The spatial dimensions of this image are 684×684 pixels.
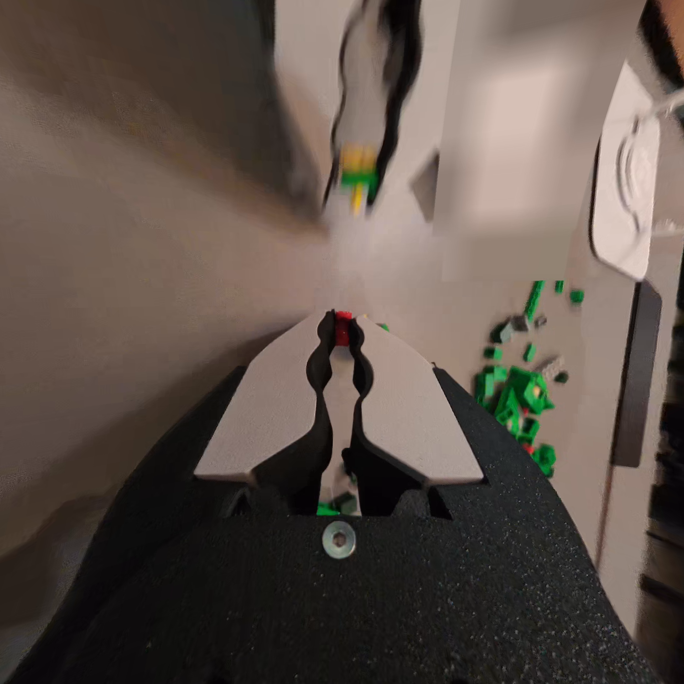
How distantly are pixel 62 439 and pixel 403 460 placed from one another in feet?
0.403

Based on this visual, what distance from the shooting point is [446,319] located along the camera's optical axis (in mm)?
200

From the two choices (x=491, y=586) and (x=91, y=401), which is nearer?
(x=491, y=586)

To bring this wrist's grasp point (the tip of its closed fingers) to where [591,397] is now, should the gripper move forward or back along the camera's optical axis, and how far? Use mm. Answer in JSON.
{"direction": "forward", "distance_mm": 158}

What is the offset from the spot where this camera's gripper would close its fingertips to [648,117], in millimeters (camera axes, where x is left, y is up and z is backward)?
(-361, 254, -195)

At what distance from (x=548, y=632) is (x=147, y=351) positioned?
0.454ft

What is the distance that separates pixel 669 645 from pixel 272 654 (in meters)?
4.178

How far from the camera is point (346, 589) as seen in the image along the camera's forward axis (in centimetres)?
4.4

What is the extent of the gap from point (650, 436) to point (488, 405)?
1.140 feet

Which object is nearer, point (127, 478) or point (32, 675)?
point (32, 675)

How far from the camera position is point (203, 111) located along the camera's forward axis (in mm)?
128

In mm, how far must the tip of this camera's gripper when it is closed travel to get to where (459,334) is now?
106

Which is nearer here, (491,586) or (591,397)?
(491,586)

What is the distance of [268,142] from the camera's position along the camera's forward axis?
142 millimetres

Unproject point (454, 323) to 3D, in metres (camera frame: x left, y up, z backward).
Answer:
(-0.080, 0.013, -0.204)

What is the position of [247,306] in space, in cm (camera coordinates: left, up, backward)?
(4.5, 1.7, -13.7)

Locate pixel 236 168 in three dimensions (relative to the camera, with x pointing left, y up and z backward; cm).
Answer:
(4.9, 8.1, -13.5)

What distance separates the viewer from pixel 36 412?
102 mm

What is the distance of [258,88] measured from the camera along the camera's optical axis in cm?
14.0

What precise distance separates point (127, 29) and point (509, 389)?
0.940 feet

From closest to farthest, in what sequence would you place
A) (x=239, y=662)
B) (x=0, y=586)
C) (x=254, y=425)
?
(x=239, y=662) < (x=254, y=425) < (x=0, y=586)

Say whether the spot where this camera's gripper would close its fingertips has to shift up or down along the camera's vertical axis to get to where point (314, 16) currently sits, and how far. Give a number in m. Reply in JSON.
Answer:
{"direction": "up", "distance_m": 0.093}

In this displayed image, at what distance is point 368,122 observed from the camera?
16.9cm

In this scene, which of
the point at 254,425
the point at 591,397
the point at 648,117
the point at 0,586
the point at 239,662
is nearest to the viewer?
the point at 239,662

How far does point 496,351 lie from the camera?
0.215 metres

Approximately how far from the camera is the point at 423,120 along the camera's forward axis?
11.1cm

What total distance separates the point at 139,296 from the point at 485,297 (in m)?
0.219
